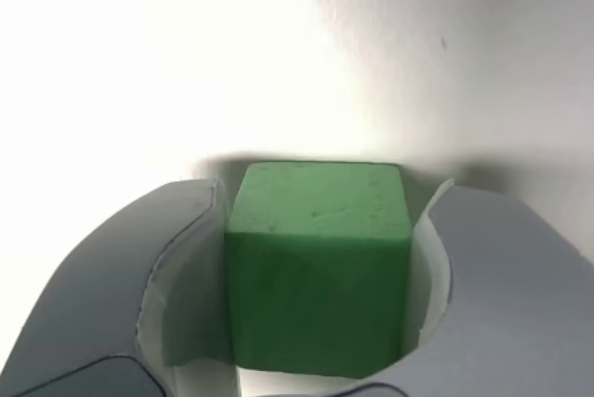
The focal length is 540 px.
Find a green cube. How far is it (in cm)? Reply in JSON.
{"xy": [317, 264], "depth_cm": 11.2}
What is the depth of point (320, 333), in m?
0.12
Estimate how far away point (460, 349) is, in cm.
6.7
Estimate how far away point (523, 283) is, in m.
0.08
